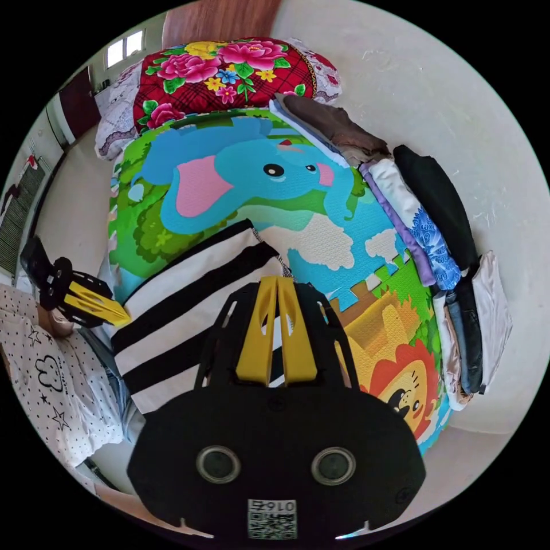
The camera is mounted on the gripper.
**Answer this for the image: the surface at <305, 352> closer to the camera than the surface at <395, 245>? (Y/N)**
Y.

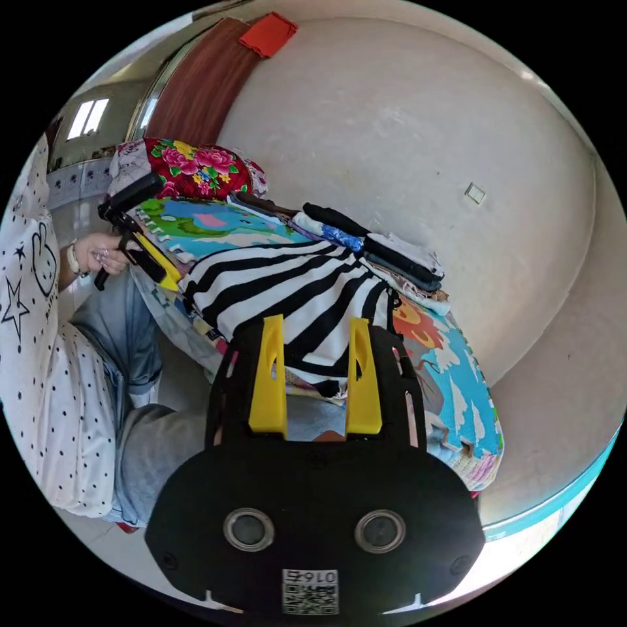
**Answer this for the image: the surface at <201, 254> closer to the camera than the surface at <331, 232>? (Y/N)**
Y.

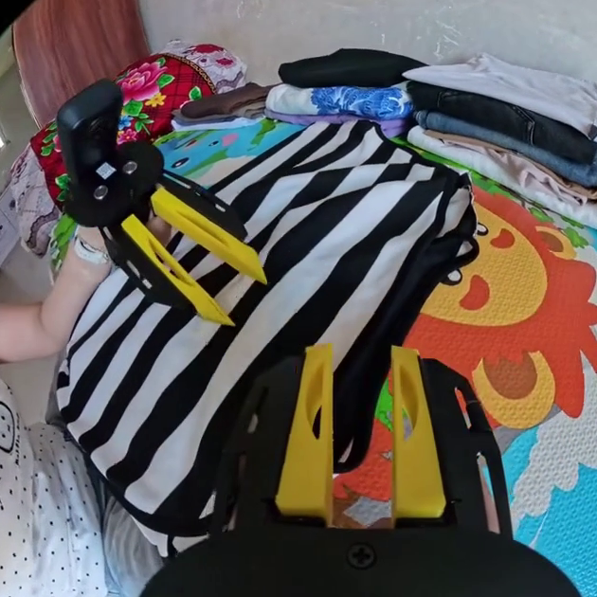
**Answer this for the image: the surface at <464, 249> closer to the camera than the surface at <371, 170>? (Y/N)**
Y.

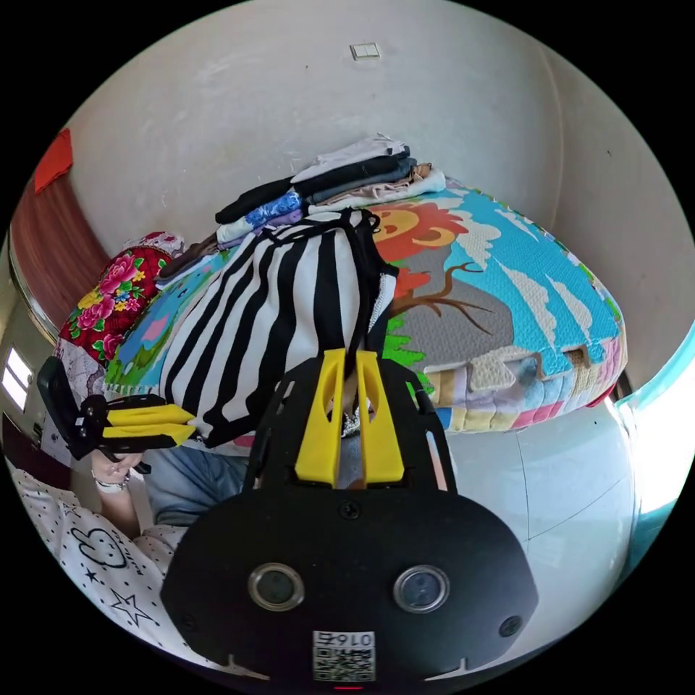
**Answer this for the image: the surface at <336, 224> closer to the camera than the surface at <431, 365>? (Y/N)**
N.

